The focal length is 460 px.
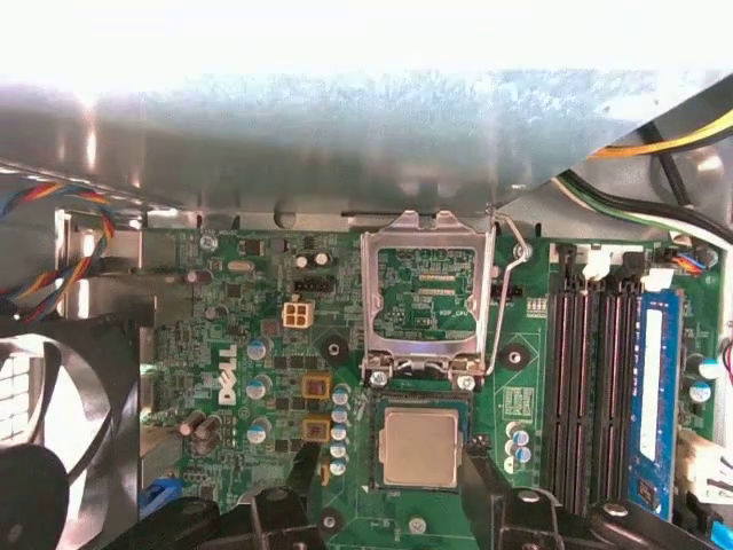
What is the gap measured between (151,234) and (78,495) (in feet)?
0.31

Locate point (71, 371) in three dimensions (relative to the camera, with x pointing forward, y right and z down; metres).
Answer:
(0.134, -0.088, 0.027)

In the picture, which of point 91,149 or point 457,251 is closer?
point 91,149

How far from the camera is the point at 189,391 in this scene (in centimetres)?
19.9

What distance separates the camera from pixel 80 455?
0.14 metres

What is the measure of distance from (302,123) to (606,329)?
0.512 feet

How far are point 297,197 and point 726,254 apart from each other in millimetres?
173

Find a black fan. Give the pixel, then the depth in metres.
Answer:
[46, 389], 0.123 metres

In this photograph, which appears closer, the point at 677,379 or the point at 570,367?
the point at 677,379

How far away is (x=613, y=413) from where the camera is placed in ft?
0.59

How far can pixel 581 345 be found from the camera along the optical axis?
18.0cm

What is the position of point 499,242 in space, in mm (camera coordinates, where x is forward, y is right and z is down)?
(186, 55, -16)

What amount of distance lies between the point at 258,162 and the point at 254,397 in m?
0.12

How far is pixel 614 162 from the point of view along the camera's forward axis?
191mm

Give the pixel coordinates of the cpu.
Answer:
(422, 447)

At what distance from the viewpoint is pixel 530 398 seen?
18.7 centimetres

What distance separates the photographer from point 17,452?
10.4 cm

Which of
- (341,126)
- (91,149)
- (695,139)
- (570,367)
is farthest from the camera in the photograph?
(570,367)

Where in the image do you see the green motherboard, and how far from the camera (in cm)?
(252,344), 18.6 cm

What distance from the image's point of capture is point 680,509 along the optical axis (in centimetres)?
16.7
